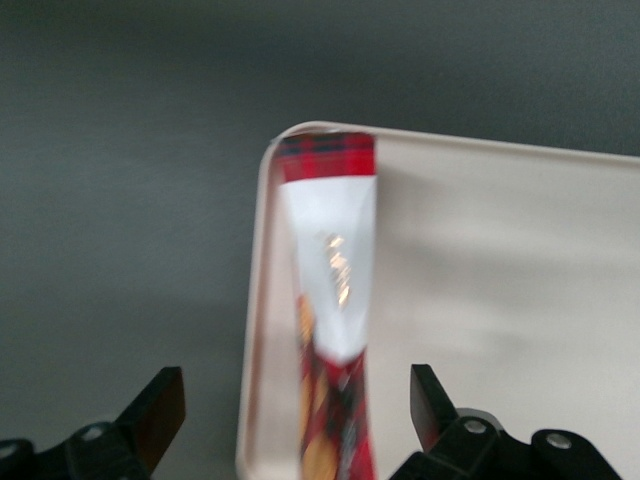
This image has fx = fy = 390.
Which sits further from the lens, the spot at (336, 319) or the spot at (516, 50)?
the spot at (516, 50)
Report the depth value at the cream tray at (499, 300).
26.3 centimeters
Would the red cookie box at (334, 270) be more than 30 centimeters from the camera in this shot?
no
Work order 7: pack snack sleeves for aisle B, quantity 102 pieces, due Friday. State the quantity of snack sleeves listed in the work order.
The work order lists 102 pieces.
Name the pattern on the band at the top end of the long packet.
Red and black plaid
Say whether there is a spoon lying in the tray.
No
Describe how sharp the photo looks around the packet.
Slightly blurry
